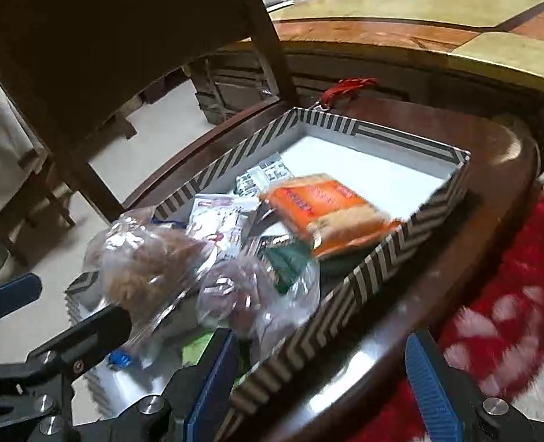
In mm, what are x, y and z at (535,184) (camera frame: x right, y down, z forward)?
(240, -40, 263)

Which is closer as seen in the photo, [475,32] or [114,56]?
[114,56]

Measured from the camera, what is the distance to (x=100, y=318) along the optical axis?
0.432 ft

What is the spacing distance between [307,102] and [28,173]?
3.989 feet

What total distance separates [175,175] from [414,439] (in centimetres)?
42.5

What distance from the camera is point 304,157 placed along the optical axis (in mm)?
381

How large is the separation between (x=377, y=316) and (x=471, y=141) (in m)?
0.21

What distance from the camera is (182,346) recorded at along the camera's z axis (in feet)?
0.82

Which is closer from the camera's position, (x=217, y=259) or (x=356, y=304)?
(x=356, y=304)

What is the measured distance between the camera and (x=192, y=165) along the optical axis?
481 mm

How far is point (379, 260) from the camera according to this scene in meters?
0.21

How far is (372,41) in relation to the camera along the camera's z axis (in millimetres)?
567

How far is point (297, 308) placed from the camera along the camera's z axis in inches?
7.56

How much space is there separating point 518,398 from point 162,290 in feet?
0.77

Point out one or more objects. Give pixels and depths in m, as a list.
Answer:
- orange cracker pack [325,213]: 0.242 m
- striped tray [353,274]: 0.200 m

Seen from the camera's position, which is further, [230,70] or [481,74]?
[230,70]

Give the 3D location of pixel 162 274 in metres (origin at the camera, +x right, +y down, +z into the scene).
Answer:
(-0.075, 0.035, 0.233)

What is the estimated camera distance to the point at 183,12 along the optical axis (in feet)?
1.34
